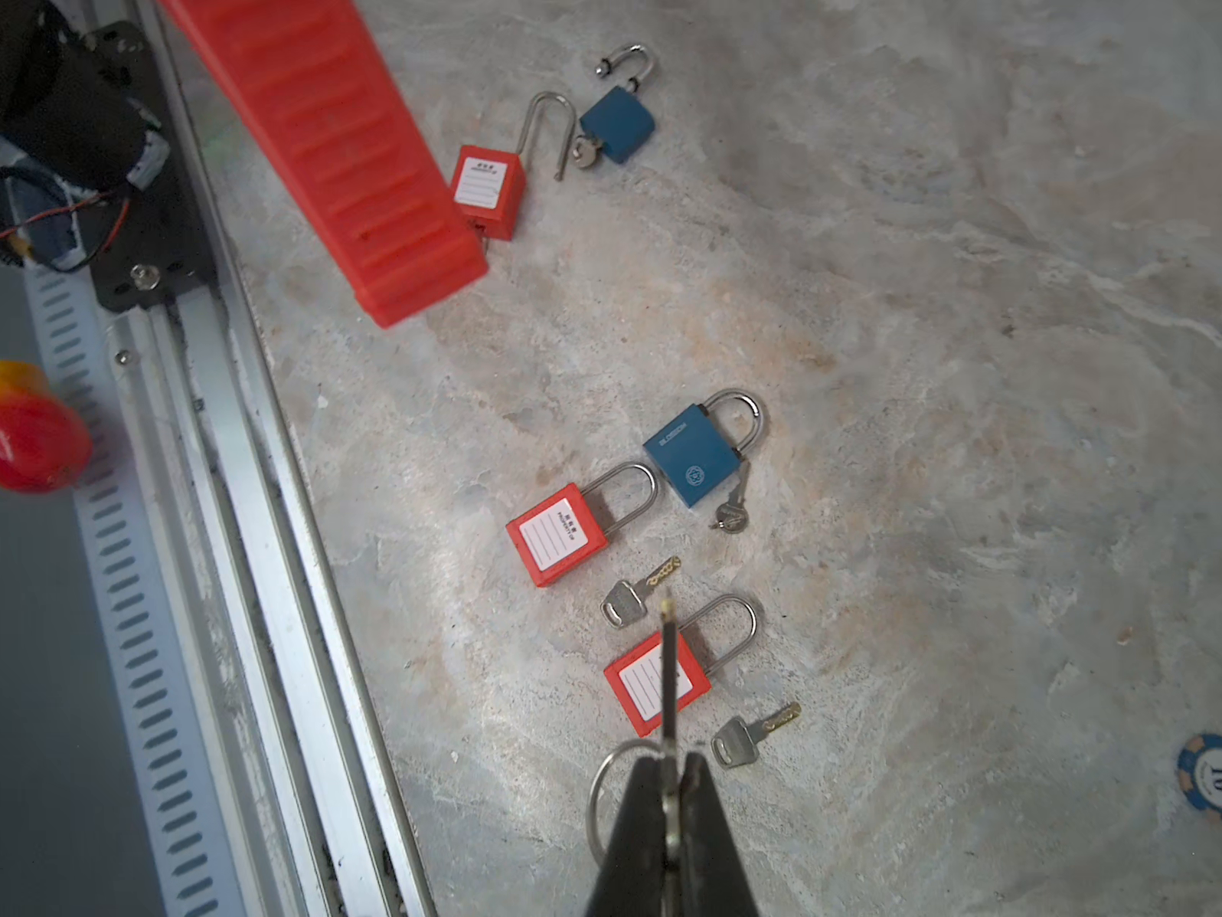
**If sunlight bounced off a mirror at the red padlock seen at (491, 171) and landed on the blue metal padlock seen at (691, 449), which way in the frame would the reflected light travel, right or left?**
right

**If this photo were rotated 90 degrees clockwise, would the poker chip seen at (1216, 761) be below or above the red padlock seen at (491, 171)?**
below

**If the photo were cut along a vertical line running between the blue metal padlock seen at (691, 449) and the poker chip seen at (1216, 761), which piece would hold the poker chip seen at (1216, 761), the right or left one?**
right

